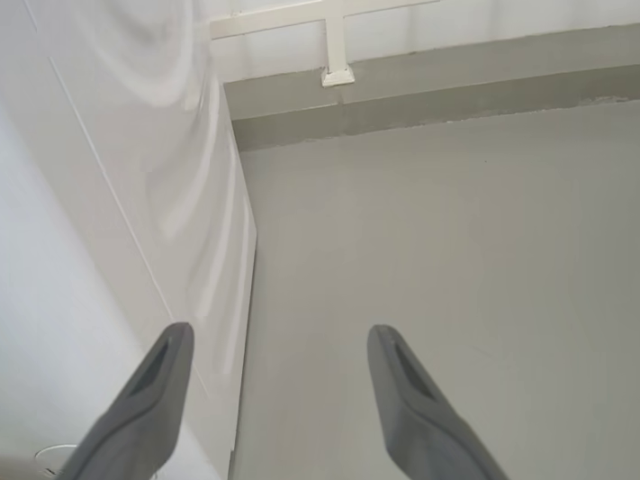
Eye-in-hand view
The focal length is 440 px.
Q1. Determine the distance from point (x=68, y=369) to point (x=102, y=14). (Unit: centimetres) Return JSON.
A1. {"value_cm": 21.2}

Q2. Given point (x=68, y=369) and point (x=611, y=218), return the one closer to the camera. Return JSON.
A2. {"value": "point (x=68, y=369)"}

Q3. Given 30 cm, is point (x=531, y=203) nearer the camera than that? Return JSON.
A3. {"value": false}

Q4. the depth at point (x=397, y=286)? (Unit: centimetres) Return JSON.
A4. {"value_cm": 57.7}

